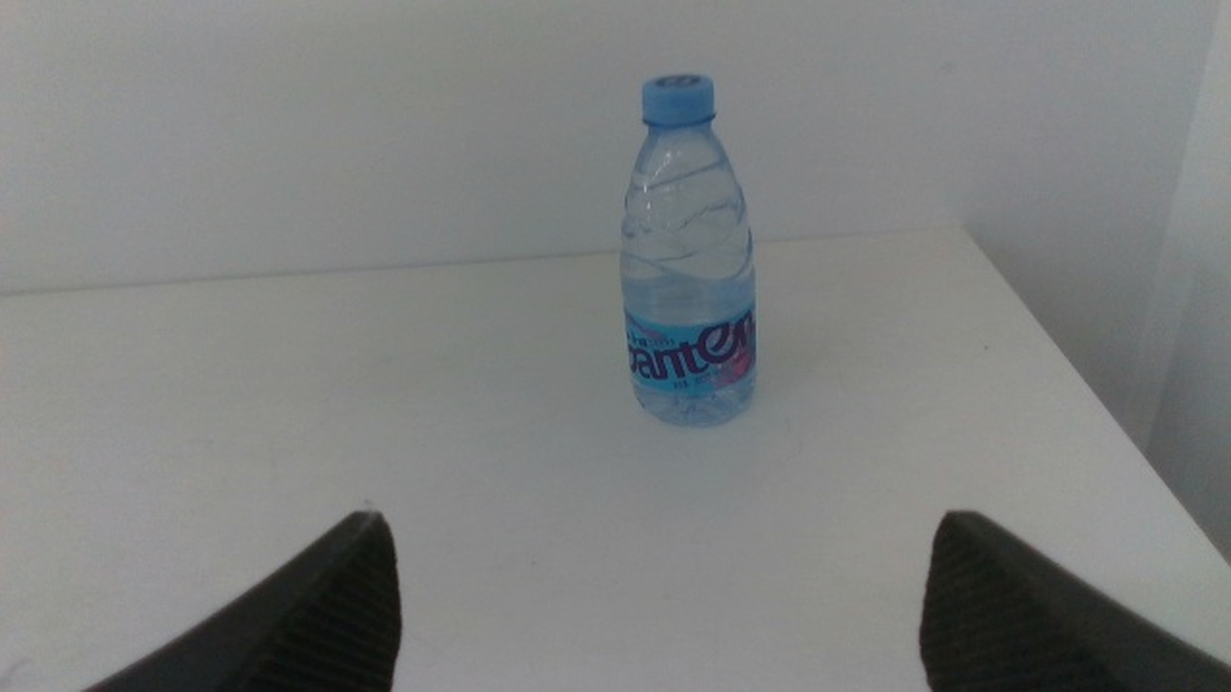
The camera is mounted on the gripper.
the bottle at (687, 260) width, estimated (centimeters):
6
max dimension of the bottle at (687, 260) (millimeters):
166
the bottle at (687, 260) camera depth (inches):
16
